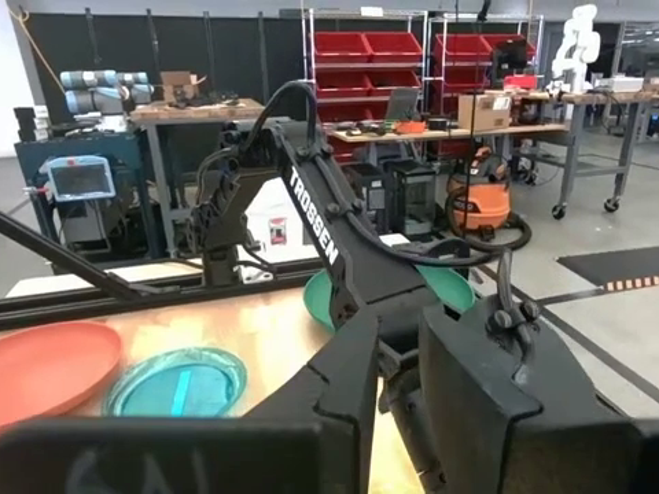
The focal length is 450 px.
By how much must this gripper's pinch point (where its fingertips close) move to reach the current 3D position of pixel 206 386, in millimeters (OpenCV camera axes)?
(-158, 142, 410)

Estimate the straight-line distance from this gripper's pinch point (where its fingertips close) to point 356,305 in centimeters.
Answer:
18.9

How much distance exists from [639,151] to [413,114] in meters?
3.82

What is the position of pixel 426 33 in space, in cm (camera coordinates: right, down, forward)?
(95.0, -208.5, 428.2)

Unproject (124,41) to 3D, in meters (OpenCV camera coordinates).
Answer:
(-1.734, -1.739, 3.829)

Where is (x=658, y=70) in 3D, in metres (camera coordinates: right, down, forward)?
(4.012, -2.153, 5.162)

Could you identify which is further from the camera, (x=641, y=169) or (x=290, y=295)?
(x=641, y=169)

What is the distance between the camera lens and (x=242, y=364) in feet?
1.79

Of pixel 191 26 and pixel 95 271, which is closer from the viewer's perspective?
pixel 95 271

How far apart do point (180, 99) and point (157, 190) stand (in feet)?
2.21

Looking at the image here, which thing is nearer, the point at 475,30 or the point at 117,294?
the point at 117,294

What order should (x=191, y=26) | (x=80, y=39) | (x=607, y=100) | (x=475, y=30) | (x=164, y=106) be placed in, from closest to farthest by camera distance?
(x=164, y=106) → (x=607, y=100) → (x=80, y=39) → (x=191, y=26) → (x=475, y=30)

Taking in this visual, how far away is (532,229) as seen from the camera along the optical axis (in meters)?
3.24

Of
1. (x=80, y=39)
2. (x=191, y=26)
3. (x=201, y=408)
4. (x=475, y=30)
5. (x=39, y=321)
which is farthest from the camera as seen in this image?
(x=475, y=30)

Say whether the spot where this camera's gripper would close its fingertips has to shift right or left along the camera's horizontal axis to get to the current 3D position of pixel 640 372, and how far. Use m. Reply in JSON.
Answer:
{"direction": "right", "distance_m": 1.253}

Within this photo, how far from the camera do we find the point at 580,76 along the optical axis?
9.976 ft

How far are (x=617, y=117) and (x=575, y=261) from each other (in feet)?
14.86

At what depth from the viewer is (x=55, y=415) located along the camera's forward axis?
462mm

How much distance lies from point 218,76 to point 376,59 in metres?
1.53

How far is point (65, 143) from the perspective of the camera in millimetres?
2416

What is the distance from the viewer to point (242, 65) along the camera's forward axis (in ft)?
14.30

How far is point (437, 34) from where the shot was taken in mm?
4403

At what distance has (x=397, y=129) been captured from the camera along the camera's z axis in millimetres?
3185

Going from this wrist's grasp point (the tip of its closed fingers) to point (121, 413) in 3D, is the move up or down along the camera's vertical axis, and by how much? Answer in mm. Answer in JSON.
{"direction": "down", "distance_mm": 160}

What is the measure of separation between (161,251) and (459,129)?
86.29 inches

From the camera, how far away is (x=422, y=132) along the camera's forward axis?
10.177 feet

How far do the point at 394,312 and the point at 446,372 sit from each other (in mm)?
210
